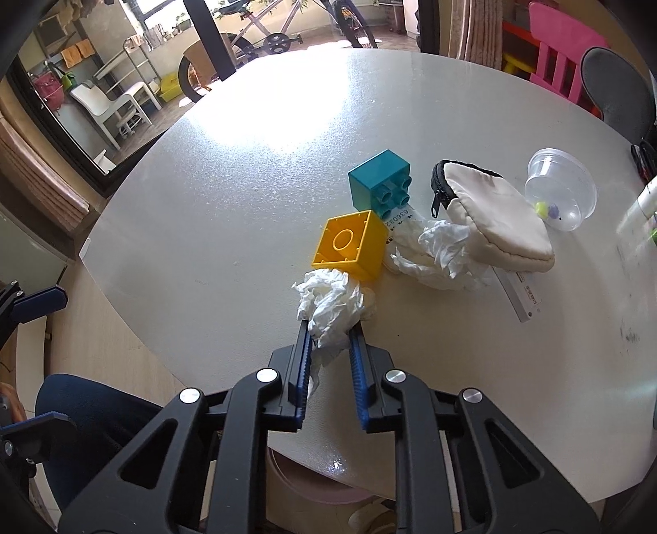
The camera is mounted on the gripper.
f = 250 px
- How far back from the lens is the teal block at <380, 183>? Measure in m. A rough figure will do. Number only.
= 0.13
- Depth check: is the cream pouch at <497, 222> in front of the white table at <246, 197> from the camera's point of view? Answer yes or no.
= Yes.
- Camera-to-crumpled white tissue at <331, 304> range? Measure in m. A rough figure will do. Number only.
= 0.11
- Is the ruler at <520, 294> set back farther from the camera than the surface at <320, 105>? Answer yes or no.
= No.
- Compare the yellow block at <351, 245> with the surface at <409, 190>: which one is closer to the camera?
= yellow block at <351, 245>
